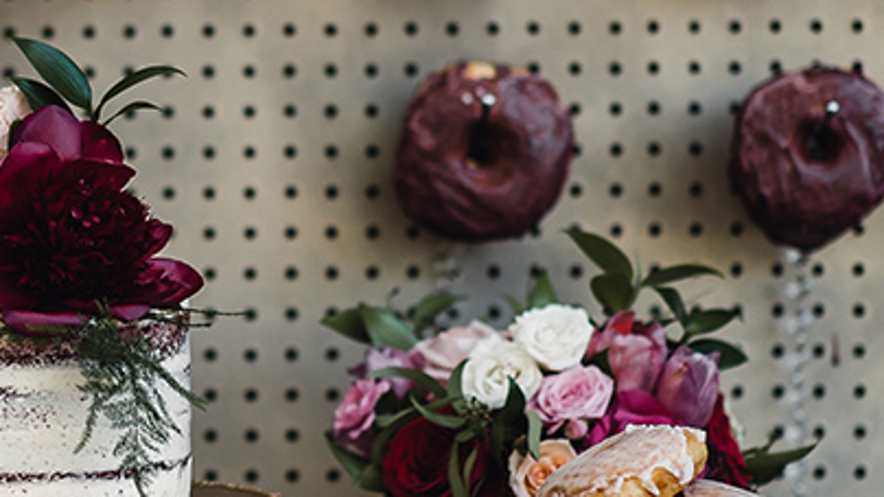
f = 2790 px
Along the viewing direction, how far away is the flower arrangement seen at 526,403?
1: 9.8 ft
2: 2.7 ft
3: 6.3 ft
4: 4.1 ft
4
